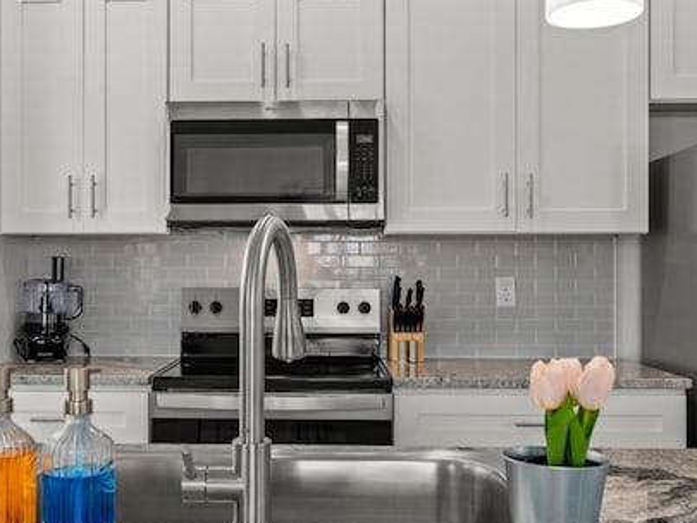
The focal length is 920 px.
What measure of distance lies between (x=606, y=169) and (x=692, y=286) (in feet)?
1.68

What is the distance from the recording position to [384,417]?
2.99m

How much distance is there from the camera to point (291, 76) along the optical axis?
3.37 metres

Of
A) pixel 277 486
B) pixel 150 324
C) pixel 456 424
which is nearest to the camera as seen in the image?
pixel 277 486

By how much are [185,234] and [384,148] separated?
0.93 metres

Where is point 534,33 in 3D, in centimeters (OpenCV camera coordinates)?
(67, -83, 338)

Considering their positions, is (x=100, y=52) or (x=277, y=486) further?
(x=100, y=52)

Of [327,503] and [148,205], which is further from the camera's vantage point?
[148,205]

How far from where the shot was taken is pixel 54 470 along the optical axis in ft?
3.43

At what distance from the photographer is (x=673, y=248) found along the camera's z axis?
3374 mm

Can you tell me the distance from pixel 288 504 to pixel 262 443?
1.56 feet

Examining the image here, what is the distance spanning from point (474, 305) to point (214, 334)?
106 centimetres

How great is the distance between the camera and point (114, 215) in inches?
133

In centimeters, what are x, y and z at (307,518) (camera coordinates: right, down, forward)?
(-7, 44, 156)

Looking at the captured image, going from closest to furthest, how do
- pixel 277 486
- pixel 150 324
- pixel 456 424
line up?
pixel 277 486 < pixel 456 424 < pixel 150 324

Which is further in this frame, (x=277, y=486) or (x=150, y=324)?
(x=150, y=324)

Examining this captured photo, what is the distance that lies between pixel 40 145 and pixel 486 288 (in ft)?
6.01

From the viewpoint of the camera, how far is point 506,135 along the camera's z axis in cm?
338

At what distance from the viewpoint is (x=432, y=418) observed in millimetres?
3043

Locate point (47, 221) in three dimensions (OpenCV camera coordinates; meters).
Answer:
(-1.13, -0.15, 3.36)

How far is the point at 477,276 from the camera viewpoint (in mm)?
3747

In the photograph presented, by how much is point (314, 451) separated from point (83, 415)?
60 centimetres

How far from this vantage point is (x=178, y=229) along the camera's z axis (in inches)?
132
